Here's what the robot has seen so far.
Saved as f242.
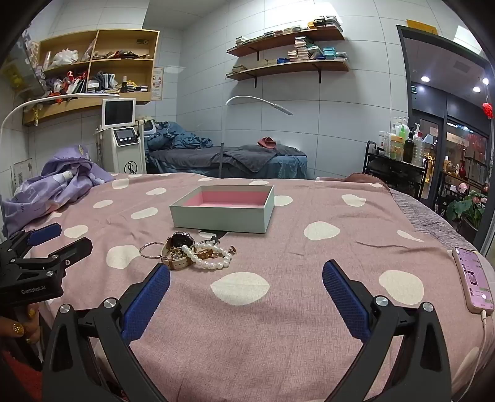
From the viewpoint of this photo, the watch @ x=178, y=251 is 11 in away.
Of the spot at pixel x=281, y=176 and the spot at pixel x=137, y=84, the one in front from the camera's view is the spot at pixel x=281, y=176.
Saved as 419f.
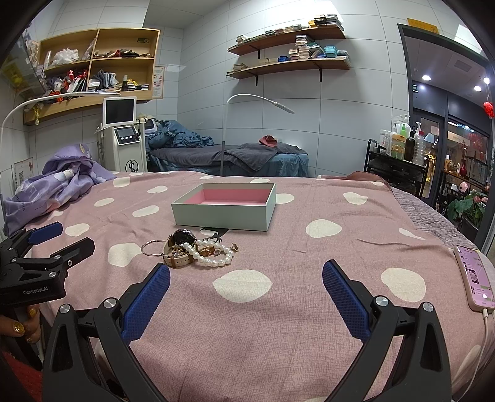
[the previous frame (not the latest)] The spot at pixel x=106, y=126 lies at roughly 48 in from the camera.
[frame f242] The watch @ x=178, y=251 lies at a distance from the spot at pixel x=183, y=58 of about 133 in.
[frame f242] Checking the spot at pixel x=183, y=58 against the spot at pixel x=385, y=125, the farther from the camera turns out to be the spot at pixel x=183, y=58.
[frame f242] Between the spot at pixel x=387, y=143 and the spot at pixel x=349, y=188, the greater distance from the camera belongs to the spot at pixel x=387, y=143.
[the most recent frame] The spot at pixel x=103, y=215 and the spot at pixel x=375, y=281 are 23 in apart.
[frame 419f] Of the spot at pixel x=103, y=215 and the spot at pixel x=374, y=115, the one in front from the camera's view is the spot at pixel x=103, y=215.
